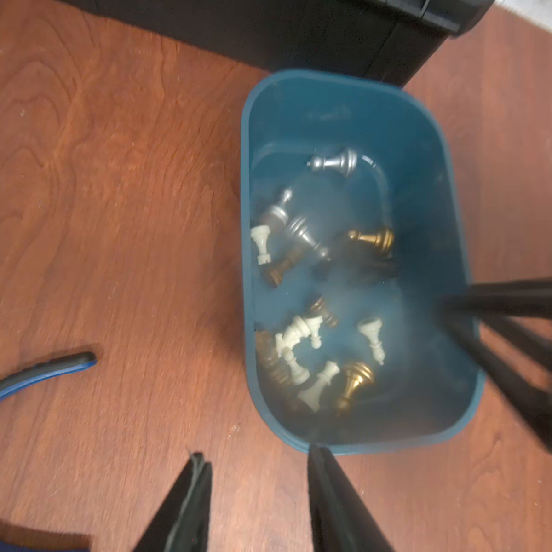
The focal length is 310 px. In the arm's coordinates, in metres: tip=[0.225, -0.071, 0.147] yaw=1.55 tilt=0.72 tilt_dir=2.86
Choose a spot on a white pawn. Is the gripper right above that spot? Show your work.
White pawn: pixel (307, 395)
Spot straight below the gripper: (222, 396)
Offset right in the image ≈ 0.062 m
Offset up in the image ≈ -0.001 m
Image right, in the arm's axes = (cos(yaw), sin(yaw)) = (cos(1.55), sin(1.55)) = (0.021, 1.000)
Image up, in the arm's axes = (-sin(yaw), cos(yaw)) = (-1.000, 0.021)
Move = offset right × image right + offset up × image up = 0.062 × (0.021, 1.000) + (-0.001) × (-1.000, 0.021) = (0.002, 0.062) m
Goal = tip + move = (0.225, -0.071) + (0.002, 0.062) = (0.227, -0.009) m
Distance to move = √(0.002² + 0.062²) = 0.062 m
Lined up (within 0.02 m)? 0.062 ≥ 0.02, so no
